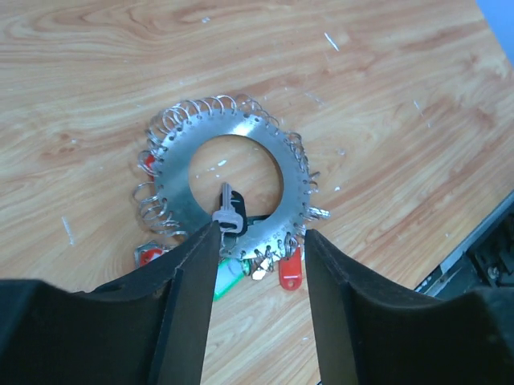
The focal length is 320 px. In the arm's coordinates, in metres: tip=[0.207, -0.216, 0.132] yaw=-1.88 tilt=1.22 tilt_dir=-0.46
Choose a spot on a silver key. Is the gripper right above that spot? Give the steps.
Silver key: pixel (226, 216)
Going straight down, the gripper lands at: (204, 259)
Gap right in the image ≈ 0.012 m
Gap up in the image ≈ 0.035 m
Image right, in the arm's axes = (cos(yaw), sin(yaw)) = (cos(-1.88), sin(-1.88)) = (-0.304, -0.953)
Image up, in the arm's axes = (-sin(yaw), cos(yaw)) = (0.953, -0.304)
Move = gap right × image right + gap up × image up = 0.012 × (-0.304, -0.953) + 0.035 × (0.953, -0.304) = (0.030, -0.022) m
New position = tip + move = (0.207, -0.216) + (0.030, -0.022) = (0.237, -0.238) m
Length of the move = √(0.030² + (-0.022)²) = 0.037 m
Lined up (within 0.02 m)? 0.037 ≥ 0.02, so no
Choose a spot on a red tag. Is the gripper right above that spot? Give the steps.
Red tag: pixel (290, 269)
Going straight down, the gripper lands at: (204, 259)
Gap right in the image ≈ 0.078 m
Gap up in the image ≈ -0.002 m
Image right, in the arm's axes = (cos(yaw), sin(yaw)) = (cos(-1.88), sin(-1.88)) = (-0.304, -0.953)
Image up, in the arm's axes = (-sin(yaw), cos(yaw)) = (0.953, -0.304)
Move = gap right × image right + gap up × image up = 0.078 × (-0.304, -0.953) + (-0.002) × (0.953, -0.304) = (-0.026, -0.074) m
New position = tip + move = (0.207, -0.216) + (-0.026, -0.074) = (0.181, -0.290) m
Length of the move = √((-0.026)² + (-0.074)²) = 0.078 m
Lined up (within 0.02 m)? 0.078 ≥ 0.02, so no
